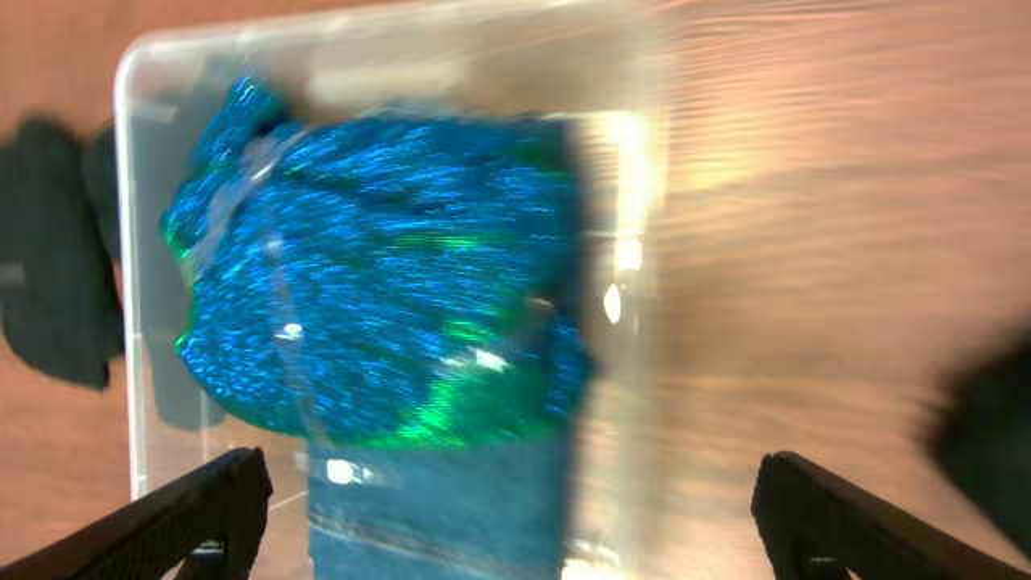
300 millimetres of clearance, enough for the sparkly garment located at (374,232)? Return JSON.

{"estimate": true}

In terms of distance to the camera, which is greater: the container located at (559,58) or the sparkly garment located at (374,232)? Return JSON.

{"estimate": "container"}

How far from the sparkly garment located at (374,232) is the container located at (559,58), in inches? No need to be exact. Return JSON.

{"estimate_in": 7}

